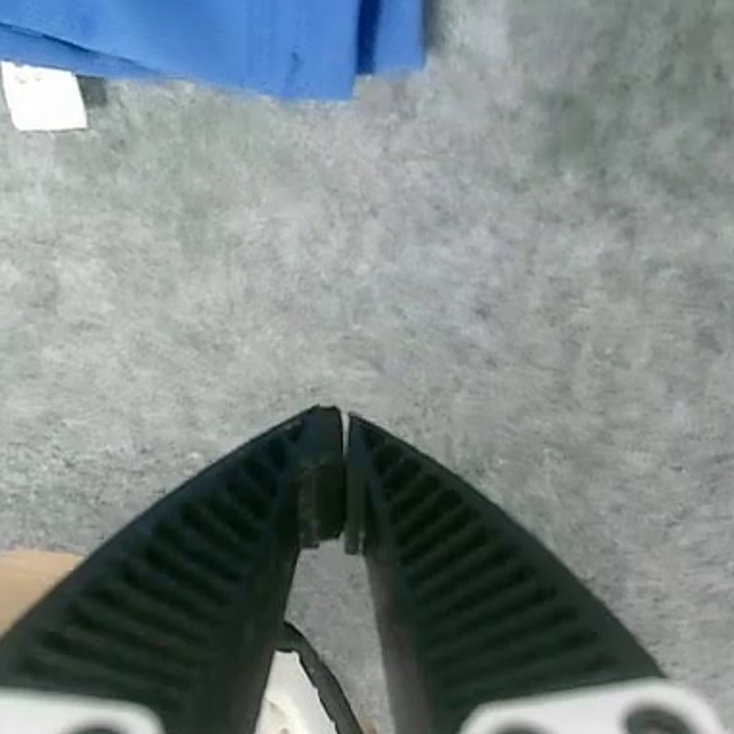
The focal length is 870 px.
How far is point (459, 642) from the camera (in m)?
0.087
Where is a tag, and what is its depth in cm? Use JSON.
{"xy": [43, 97], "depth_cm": 17.6}
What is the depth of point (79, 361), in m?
0.207
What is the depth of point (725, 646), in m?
0.232
